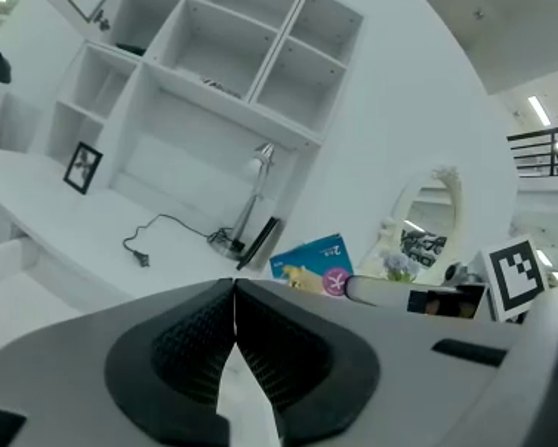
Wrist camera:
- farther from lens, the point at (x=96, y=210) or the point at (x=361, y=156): the point at (x=361, y=156)
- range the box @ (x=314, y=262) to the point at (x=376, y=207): 97 centimeters
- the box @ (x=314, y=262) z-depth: 25 centimeters
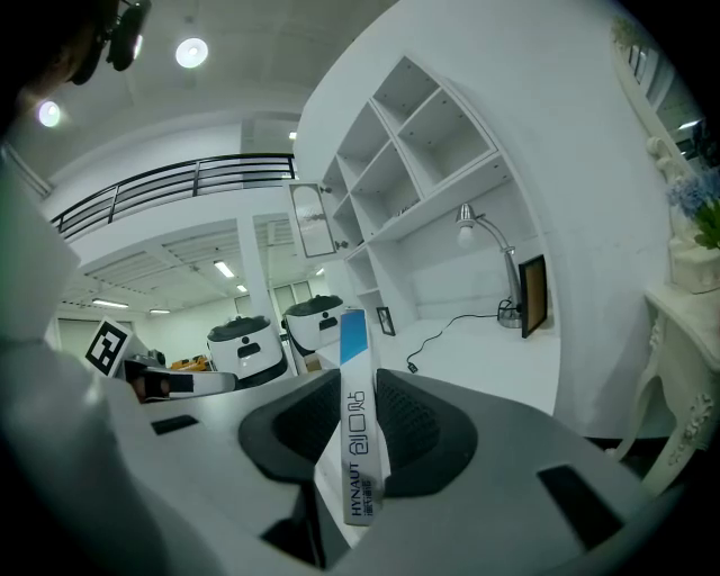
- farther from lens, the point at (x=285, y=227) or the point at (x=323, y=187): the point at (x=285, y=227)
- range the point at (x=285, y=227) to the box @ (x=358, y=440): 317 centimeters
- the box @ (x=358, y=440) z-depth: 8 centimeters
